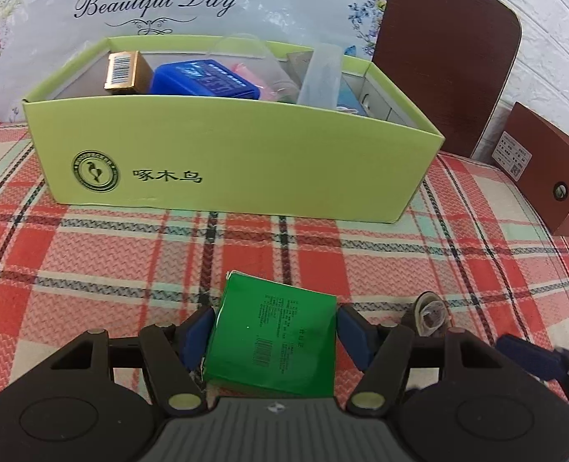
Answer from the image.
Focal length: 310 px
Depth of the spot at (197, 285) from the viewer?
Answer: It's about 7in away.
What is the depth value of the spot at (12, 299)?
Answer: Depth: 5in.
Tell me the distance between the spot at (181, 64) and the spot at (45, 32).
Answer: My estimate is 9in.
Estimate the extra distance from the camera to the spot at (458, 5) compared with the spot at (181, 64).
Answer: The spot at (458, 5) sits 3in further back.
